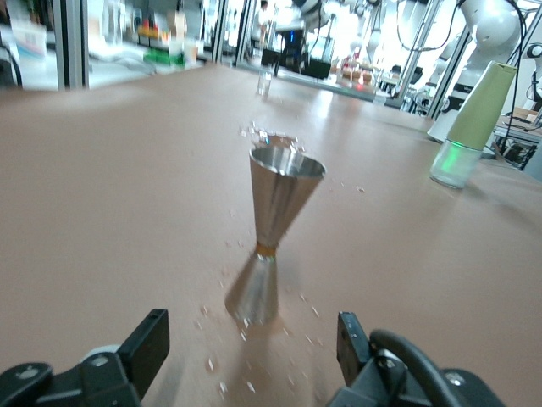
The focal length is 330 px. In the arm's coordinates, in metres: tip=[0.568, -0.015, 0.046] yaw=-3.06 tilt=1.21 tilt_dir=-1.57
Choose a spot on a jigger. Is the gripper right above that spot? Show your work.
Jigger: at (284, 175)
Going straight down, the gripper lands at: (239, 392)
Error right in the picture ≈ 0.005 m
Error up in the picture ≈ 0.045 m
Picture right, in the arm's axes = (cos(yaw), sin(yaw)) = (cos(-3.06), sin(-3.06)) = (-0.997, -0.082)
Picture up, in the arm's axes = (-sin(yaw), cos(yaw)) = (0.082, -0.997)
Move = error right × picture right + error up × picture up = 0.005 × (-0.997, -0.082) + 0.045 × (0.082, -0.997) = (-0.001, -0.045) m
Target = tip + move = (0.568, -0.015) + (-0.001, -0.045) = (0.567, -0.060) m
Distance to move = √((-0.001)² + (-0.045)²) = 0.045 m
Lined up (within 0.02 m)? 0.045 ≥ 0.02, so no
